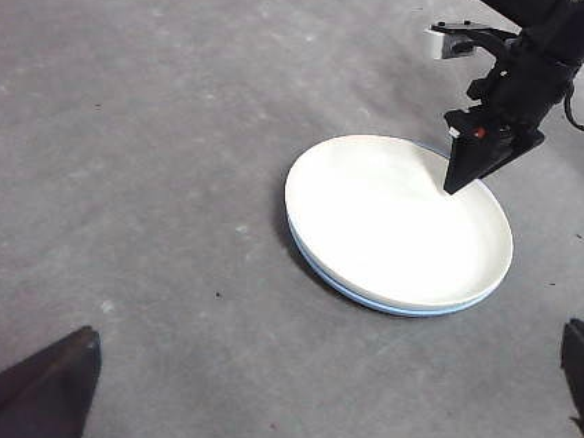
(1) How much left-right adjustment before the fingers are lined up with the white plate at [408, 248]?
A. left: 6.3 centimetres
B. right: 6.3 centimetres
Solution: B
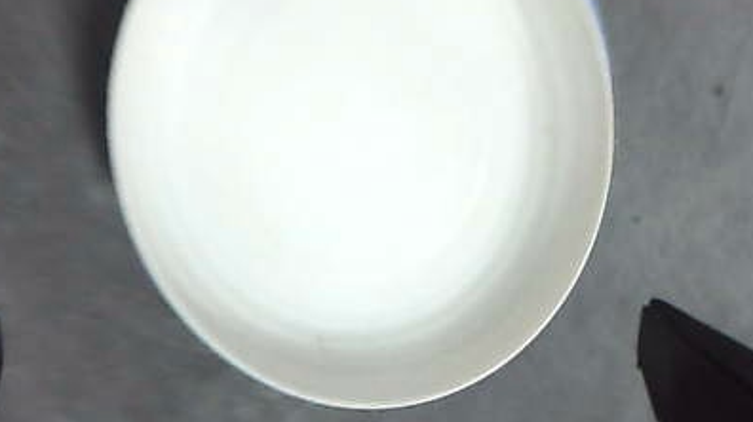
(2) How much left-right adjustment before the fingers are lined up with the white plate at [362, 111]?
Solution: Right: 1.4 centimetres
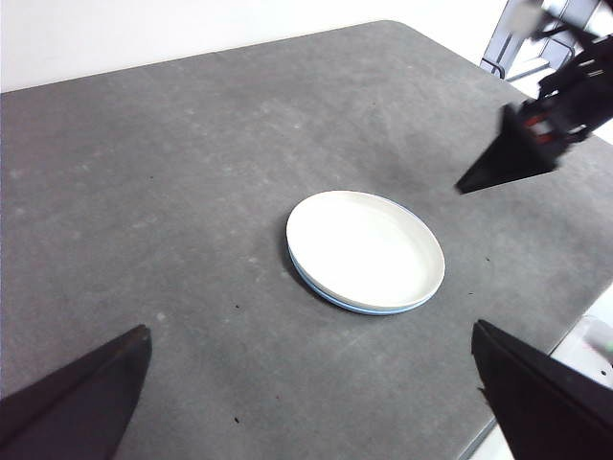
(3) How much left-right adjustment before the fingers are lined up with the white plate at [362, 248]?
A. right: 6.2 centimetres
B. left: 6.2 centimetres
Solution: A
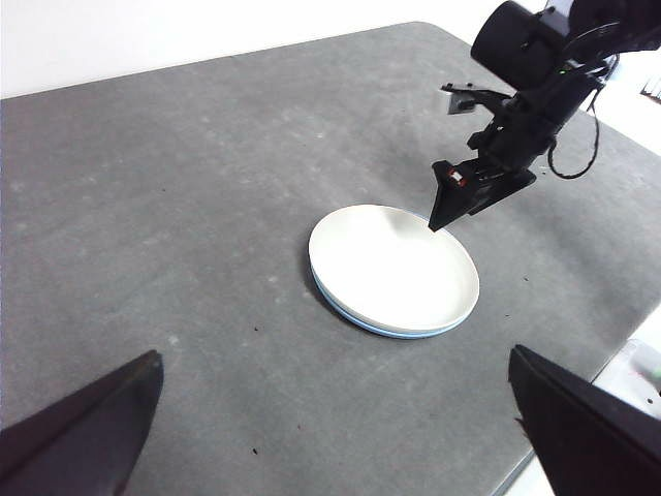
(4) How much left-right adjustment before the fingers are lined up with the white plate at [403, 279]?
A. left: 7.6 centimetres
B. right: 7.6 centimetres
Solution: B
